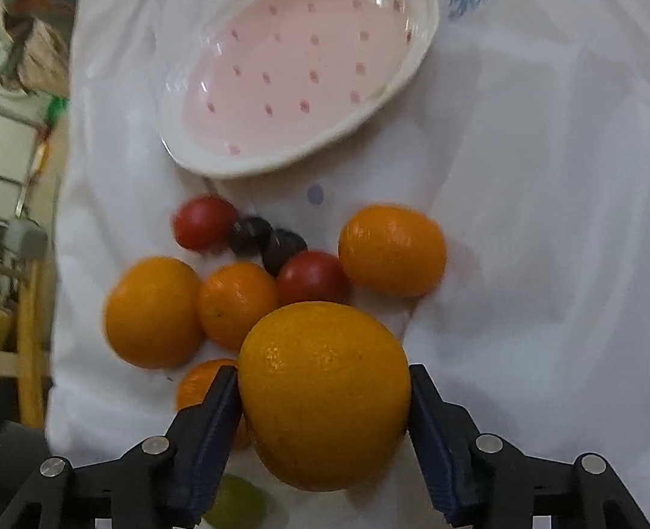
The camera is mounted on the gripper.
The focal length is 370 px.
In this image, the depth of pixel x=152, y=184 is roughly 9.6 in.
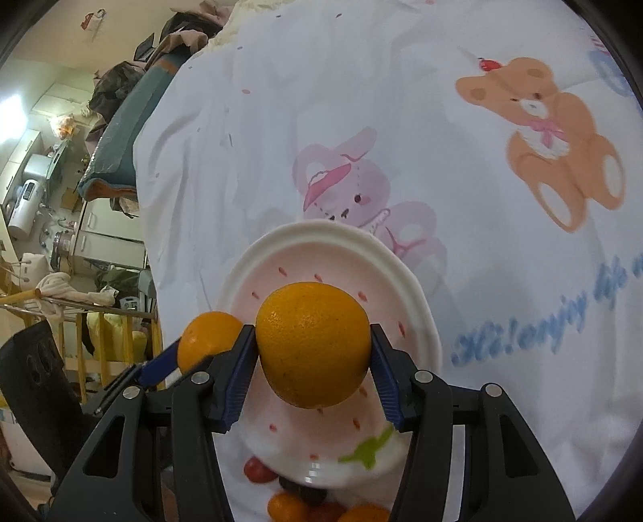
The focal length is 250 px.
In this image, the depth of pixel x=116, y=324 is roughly 53.3 in.
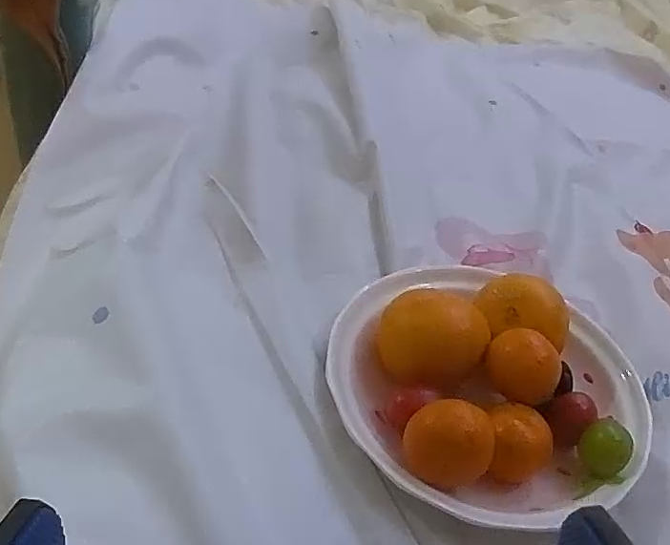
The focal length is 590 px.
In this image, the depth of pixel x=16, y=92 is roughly 18.4 in.
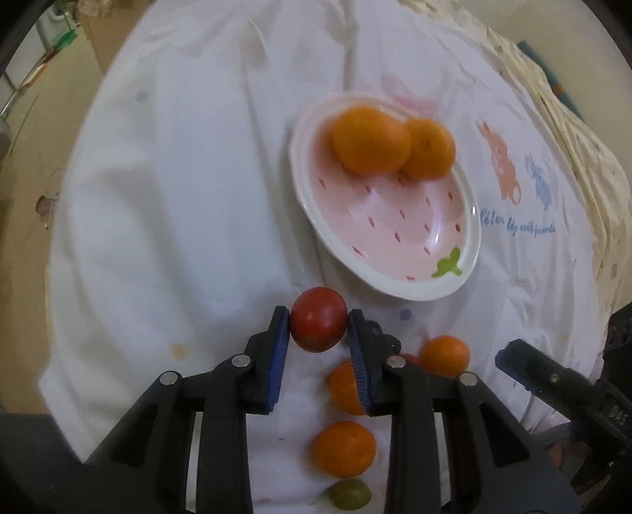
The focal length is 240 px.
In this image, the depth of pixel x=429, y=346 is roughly 6.9 in.
